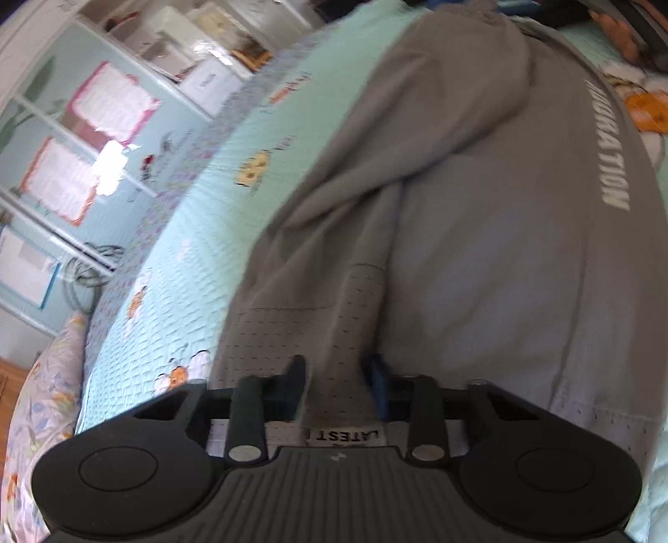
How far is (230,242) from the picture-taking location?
15.11 inches

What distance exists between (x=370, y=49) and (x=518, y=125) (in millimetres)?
427

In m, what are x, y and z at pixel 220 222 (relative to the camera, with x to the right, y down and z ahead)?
(-0.179, -0.102, 0.446)

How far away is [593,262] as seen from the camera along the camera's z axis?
4.48 inches

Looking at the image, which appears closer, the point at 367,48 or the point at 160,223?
the point at 367,48

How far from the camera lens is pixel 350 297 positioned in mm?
179

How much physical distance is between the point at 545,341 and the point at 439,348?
5.5cm

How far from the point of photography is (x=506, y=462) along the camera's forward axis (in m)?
0.052

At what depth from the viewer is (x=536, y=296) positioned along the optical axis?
0.130 metres

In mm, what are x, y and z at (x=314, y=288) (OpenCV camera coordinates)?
(-16, 0, 206)

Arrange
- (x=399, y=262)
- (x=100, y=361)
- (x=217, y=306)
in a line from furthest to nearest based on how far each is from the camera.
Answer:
(x=100, y=361) > (x=217, y=306) > (x=399, y=262)

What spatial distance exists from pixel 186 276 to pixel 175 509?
0.452 metres

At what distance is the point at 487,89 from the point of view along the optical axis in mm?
181

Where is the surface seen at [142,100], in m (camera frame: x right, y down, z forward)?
(-1.394, -1.349, 1.600)

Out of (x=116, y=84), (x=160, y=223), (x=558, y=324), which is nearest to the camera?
(x=558, y=324)

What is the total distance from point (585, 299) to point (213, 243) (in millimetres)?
436

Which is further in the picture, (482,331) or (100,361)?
(100,361)

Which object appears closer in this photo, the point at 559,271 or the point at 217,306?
the point at 559,271

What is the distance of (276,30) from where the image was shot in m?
2.132

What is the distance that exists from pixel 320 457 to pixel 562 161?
0.655 ft

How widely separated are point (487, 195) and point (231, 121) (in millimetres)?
965

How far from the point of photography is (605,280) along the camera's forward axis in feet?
0.350

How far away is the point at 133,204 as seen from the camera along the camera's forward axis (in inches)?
74.24
